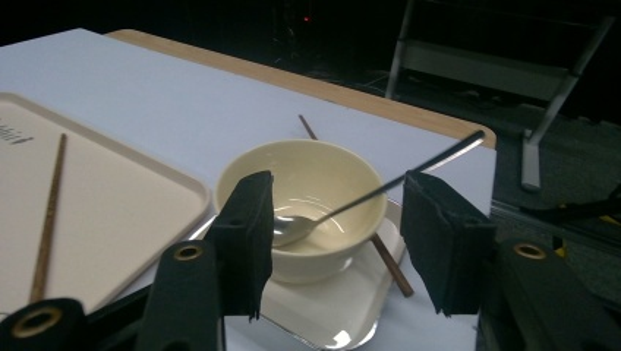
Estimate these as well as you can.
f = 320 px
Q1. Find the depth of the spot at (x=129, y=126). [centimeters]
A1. Roughly 39.3 cm

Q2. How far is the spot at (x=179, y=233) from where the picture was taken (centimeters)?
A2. Roughly 26.7 cm

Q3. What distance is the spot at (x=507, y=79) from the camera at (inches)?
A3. Roughly 59.2 in

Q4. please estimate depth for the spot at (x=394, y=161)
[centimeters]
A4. Roughly 37.0 cm

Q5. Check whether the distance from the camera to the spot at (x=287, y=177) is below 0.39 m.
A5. Yes

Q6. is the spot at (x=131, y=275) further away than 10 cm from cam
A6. Yes

